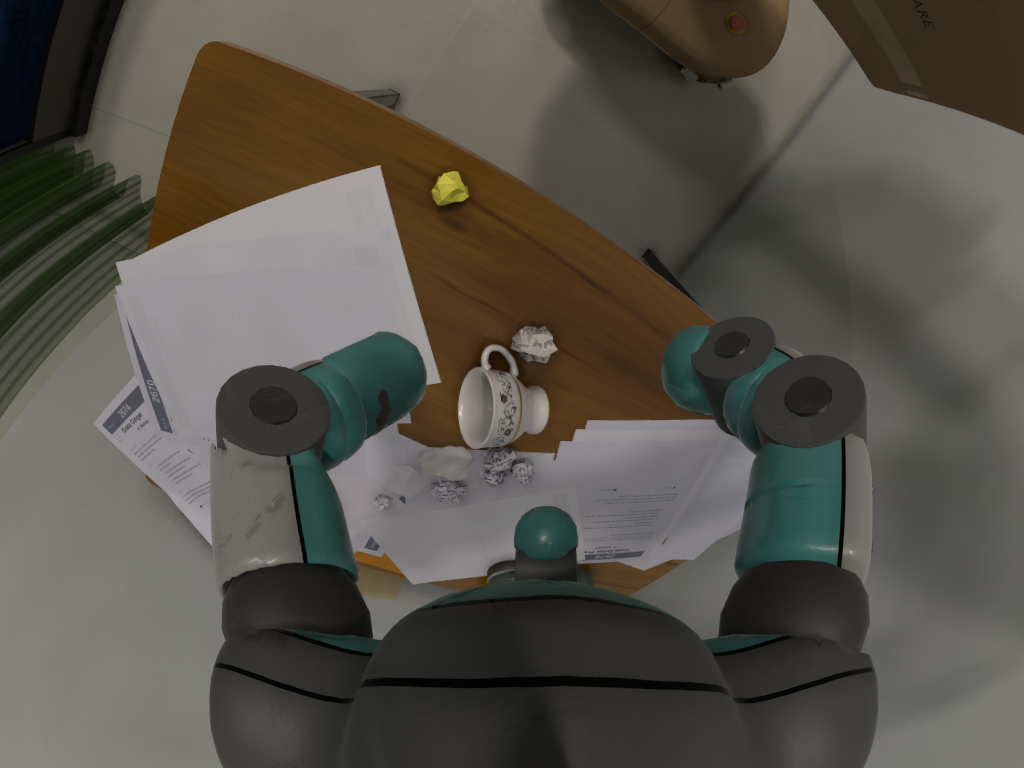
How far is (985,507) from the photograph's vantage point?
325mm

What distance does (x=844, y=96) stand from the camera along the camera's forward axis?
74.6 centimetres

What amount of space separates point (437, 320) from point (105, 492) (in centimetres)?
61.4

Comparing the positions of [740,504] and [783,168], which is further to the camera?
[783,168]

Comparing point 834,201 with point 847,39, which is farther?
point 834,201

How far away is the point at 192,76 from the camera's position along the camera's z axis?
8.34 inches

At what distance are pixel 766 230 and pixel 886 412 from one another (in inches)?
22.73

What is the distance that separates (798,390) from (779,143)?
1290 mm

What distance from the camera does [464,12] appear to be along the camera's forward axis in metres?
0.718

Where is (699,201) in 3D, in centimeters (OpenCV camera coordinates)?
(51.1, -49.7, 104.1)

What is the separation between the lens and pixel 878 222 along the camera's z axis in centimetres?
62.3

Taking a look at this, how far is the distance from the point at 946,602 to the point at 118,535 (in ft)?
3.887

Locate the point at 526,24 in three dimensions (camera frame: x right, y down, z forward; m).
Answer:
(0.033, -0.808, 0.746)

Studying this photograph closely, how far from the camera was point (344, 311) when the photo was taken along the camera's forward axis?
1.179 feet

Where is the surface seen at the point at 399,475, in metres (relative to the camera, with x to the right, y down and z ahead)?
(-0.132, 0.108, 0.494)

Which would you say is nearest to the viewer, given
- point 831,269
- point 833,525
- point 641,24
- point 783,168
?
point 833,525

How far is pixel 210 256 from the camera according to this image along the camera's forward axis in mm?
309

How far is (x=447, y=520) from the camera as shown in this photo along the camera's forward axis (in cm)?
56.2

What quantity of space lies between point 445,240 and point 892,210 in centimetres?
89.7

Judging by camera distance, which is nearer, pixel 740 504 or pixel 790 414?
pixel 790 414

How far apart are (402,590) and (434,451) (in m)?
0.364

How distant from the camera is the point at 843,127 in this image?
741 mm

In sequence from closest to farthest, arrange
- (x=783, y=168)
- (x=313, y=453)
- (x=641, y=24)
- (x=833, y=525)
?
1. (x=833, y=525)
2. (x=313, y=453)
3. (x=641, y=24)
4. (x=783, y=168)
